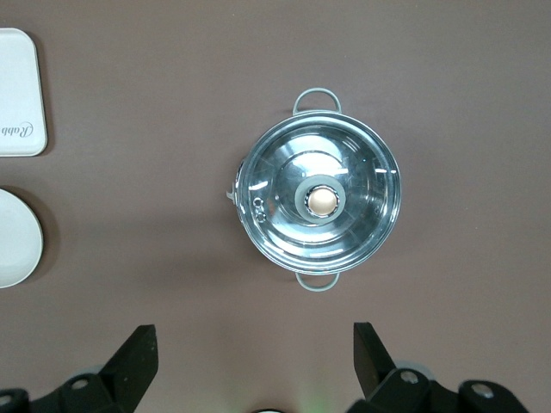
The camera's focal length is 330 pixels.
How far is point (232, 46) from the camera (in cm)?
58.6
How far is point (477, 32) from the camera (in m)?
0.57
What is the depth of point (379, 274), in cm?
64.5
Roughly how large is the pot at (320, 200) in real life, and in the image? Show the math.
Real size ≈ 24.3 cm
Edge pixels: (261, 252), (375, 133)
Size in pixels = √((375 - 261)² + (252 - 133)²) = 165 px
